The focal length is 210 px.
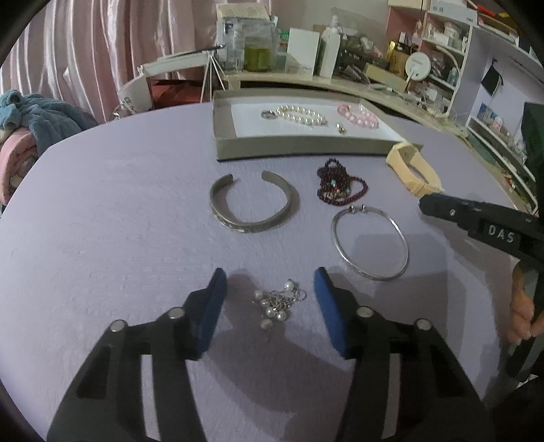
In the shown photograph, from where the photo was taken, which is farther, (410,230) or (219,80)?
(219,80)

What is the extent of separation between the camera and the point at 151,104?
1.557ft

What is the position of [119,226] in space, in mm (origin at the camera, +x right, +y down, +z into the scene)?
(-130, 3, 146)

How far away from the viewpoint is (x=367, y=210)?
0.582ft

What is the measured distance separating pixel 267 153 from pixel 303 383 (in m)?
0.202

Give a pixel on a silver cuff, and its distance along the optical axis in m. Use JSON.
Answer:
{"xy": [252, 204], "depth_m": 0.171}

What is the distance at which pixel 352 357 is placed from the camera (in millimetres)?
62

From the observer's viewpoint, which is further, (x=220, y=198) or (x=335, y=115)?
(x=335, y=115)

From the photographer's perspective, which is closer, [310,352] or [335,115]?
[310,352]

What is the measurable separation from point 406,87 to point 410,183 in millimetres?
953

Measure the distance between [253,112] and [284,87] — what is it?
0.477 meters

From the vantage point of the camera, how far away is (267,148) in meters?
0.204

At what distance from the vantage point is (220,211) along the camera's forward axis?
156 mm

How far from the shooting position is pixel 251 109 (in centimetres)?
30.6

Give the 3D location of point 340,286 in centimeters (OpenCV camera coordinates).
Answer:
(4.6, 4.3, 13.0)

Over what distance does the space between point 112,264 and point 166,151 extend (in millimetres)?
149

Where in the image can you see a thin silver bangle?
(371, 241)

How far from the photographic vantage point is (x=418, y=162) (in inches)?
8.56

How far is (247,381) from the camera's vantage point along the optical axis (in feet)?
0.293
